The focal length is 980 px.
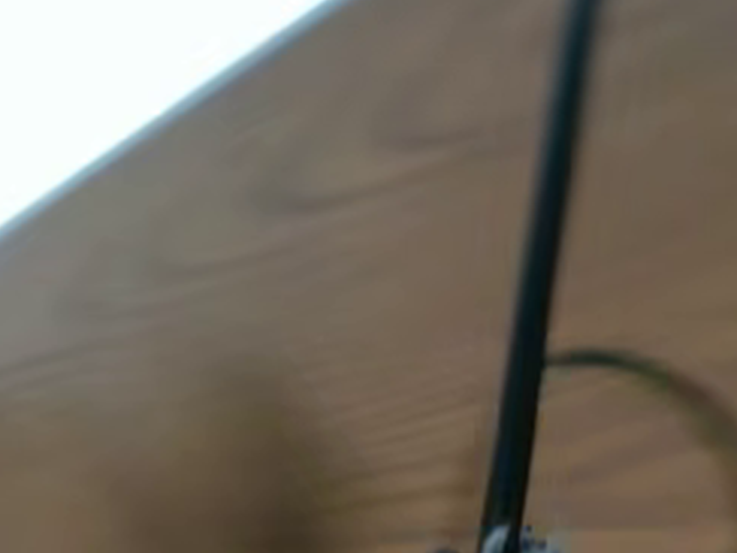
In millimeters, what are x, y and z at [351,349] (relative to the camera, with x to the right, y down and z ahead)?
(-6, 34, 456)

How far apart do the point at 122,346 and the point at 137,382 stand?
0.032 meters

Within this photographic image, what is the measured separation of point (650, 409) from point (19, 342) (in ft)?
1.594

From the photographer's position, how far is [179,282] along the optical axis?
572 millimetres

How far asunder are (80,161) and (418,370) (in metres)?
0.376

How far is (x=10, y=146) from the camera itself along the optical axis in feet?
2.257

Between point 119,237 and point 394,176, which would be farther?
point 119,237

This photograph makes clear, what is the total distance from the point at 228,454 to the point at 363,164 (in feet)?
0.523

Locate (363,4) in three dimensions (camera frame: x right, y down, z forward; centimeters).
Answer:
(-0.1, -14.3, 52.2)

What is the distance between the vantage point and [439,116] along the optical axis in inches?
18.02

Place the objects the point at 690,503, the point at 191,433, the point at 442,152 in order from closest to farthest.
the point at 690,503 → the point at 442,152 → the point at 191,433

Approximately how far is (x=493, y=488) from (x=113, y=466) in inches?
10.79

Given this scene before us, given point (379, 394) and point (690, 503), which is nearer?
point (690, 503)

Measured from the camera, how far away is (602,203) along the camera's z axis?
37.8cm

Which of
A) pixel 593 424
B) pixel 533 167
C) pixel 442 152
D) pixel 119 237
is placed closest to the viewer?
pixel 593 424

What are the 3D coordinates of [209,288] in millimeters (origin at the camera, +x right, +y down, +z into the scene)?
(-85, 7, 548)

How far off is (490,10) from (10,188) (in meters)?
0.426

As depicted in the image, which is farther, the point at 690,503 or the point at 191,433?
the point at 191,433

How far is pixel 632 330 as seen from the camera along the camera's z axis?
0.353 meters

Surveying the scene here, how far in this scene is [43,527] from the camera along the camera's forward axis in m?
0.600

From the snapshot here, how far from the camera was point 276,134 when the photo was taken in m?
0.545

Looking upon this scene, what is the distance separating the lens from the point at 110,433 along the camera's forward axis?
57.9 centimetres

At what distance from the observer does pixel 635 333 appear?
351 millimetres
